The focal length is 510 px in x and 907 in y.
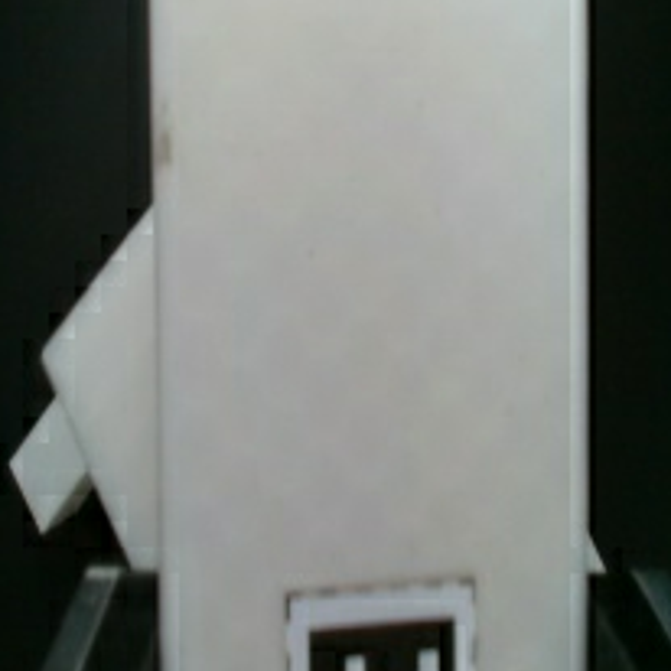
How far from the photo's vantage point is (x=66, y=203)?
0.738 feet

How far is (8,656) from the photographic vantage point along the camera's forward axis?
0.225m

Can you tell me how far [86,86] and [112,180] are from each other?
0.026 metres

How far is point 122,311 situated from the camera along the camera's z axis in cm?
9.9

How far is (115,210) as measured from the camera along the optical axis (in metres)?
0.224

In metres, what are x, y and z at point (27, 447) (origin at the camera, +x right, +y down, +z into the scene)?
(-0.119, 0.024, 0.201)

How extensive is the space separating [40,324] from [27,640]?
0.255ft

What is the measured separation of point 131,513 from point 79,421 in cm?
1.4

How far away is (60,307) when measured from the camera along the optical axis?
0.224m

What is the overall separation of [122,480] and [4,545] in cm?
16.8

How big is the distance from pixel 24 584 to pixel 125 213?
10.1 centimetres

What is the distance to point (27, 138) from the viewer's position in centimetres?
22.5

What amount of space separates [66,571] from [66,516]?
0.019 m

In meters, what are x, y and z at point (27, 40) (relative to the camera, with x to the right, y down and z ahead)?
(-0.133, -0.072, 0.224)

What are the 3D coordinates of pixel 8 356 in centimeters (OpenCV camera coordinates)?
(-14.1, 0.5, 22.4)

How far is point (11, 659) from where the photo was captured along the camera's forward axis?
0.225m

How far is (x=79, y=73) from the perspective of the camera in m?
0.225

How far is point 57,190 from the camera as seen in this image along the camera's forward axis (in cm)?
22.5
